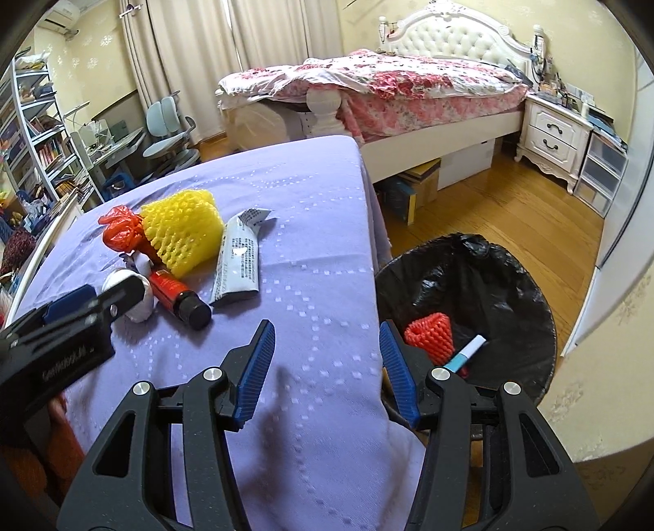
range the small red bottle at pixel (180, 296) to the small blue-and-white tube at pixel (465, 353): 34 centimetres
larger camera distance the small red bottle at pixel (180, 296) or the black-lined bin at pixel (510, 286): the black-lined bin
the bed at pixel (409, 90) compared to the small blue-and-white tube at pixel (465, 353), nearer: the small blue-and-white tube
